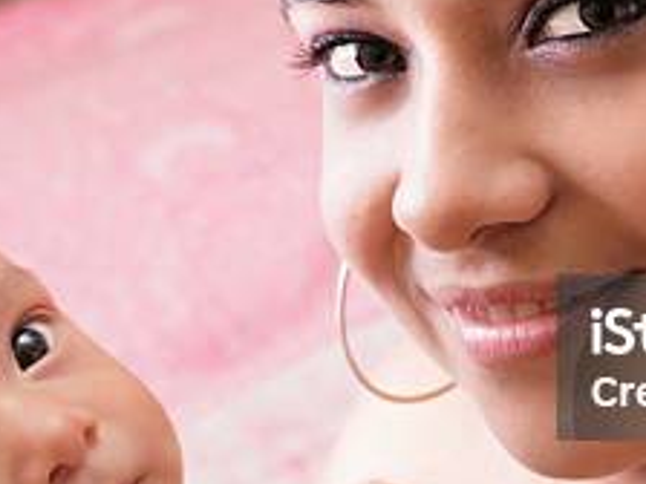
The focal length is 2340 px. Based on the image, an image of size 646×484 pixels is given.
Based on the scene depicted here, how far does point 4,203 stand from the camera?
164 centimetres

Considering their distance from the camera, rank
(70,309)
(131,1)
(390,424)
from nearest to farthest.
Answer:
(390,424) → (70,309) → (131,1)

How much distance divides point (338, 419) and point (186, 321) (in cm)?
14

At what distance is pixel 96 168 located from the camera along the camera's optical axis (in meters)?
1.70

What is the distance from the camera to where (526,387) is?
74cm

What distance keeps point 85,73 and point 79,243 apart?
22 centimetres

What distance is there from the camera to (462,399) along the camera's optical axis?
3.41ft

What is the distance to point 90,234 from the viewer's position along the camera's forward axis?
1.63 metres

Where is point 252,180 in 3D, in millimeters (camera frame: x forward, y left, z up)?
(1697, 51, 45)

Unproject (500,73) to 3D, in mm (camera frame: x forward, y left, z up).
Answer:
(705, -54, 51)

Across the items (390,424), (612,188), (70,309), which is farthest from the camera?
(70,309)

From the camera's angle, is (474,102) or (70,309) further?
(70,309)

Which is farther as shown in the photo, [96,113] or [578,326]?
[96,113]

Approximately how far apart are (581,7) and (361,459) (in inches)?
17.0

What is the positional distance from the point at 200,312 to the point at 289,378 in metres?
0.09

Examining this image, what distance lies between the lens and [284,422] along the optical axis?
1499 millimetres

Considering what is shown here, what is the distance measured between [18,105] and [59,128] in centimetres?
4

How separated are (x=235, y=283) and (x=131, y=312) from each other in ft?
0.26

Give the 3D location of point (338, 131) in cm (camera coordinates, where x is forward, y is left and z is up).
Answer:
(77, -1, 4)

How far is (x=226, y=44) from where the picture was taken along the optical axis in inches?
72.2

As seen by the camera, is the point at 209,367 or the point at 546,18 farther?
the point at 209,367

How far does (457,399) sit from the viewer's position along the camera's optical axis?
105cm

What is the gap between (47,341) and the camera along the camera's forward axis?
0.80m
